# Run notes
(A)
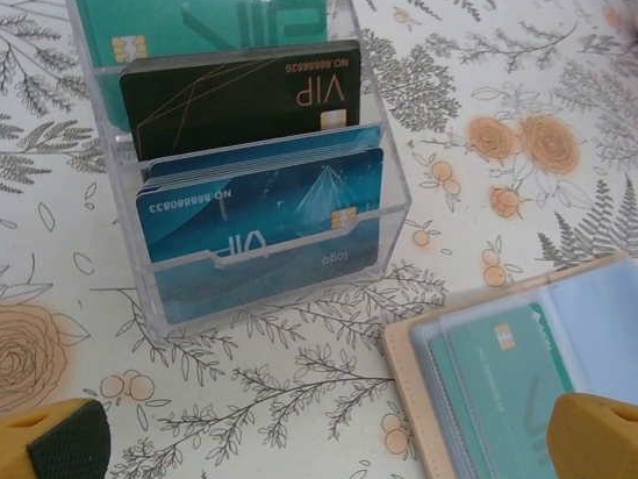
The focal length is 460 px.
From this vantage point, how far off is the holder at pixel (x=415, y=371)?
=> Around 7.6 in.
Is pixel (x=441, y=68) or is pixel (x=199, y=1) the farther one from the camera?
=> Pixel (x=441, y=68).
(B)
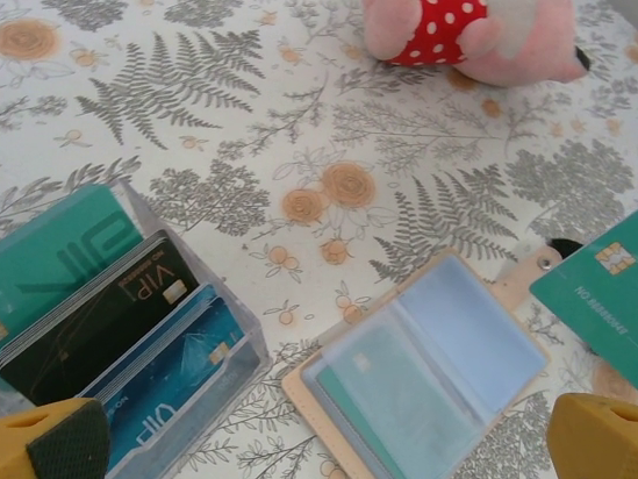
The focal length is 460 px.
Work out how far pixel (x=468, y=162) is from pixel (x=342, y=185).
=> Around 4.7 in.
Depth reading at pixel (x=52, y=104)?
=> Around 12.1 in.
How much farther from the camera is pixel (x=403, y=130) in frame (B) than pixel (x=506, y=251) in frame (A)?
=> 5.5 in.
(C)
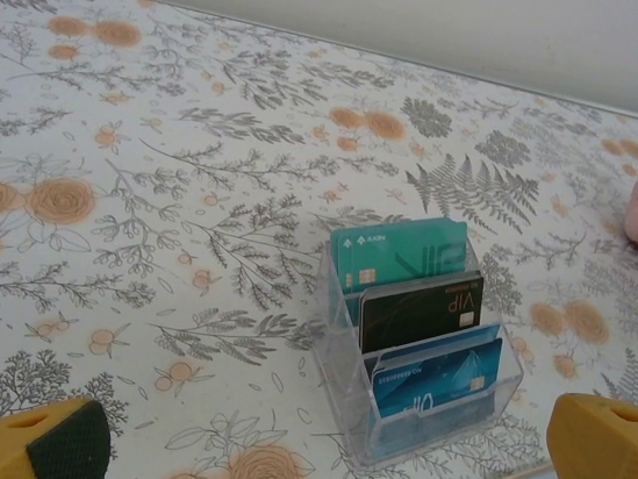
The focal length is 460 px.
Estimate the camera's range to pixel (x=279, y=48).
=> Around 19.0 in.
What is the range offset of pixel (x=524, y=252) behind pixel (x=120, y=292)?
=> Around 5.0 in.
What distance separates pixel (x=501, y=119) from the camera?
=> Around 20.8 in.
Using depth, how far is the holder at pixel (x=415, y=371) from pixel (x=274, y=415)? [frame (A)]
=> Around 2.4 in.
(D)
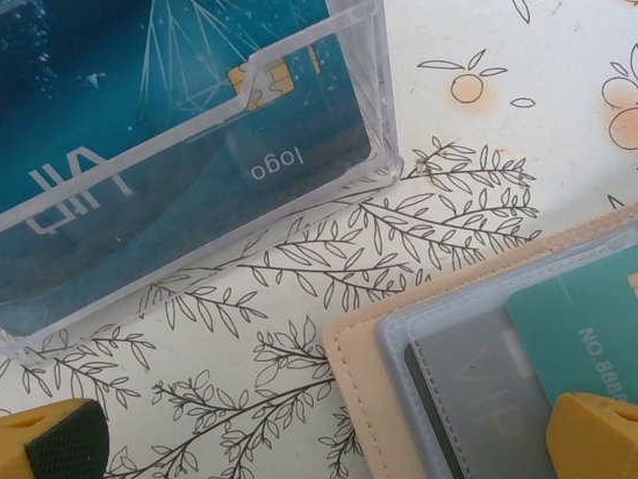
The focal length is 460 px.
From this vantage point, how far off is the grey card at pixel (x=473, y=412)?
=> Around 3.8 in.
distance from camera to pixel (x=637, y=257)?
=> Around 3.6 in.
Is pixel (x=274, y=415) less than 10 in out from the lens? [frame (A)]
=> Yes.
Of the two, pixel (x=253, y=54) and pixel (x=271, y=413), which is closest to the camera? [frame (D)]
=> Pixel (x=253, y=54).
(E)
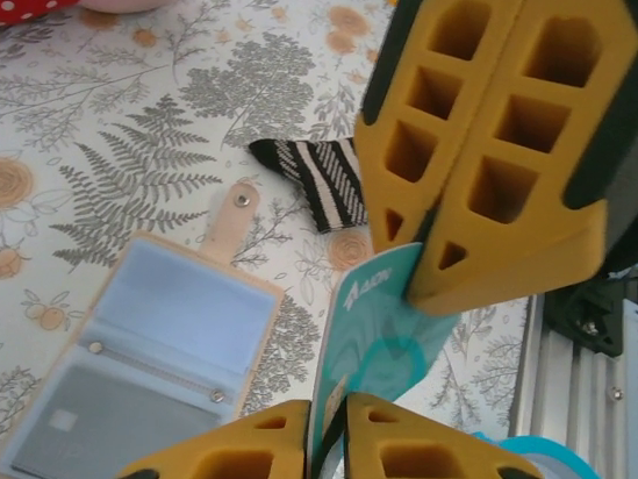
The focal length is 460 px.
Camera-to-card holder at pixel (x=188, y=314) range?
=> Around 10.6 in.
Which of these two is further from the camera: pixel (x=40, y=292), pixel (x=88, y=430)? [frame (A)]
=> Pixel (x=40, y=292).
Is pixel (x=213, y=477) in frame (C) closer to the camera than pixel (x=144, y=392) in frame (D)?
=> No.
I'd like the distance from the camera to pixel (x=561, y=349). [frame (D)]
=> Around 3.7 in.
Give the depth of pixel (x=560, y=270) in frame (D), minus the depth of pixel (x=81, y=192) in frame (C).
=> -8.3 in.
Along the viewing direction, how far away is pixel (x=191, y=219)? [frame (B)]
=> Around 11.6 in.
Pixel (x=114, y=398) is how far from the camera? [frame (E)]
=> Around 9.3 in.
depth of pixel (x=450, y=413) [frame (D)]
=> Around 3.8 in.
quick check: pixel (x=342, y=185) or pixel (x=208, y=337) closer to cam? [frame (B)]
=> Pixel (x=208, y=337).
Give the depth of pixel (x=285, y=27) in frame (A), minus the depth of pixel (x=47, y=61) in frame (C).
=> -7.7 in.
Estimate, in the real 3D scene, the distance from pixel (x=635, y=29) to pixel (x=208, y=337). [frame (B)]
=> Around 24.5 in.
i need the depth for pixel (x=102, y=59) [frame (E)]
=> Around 14.1 in.
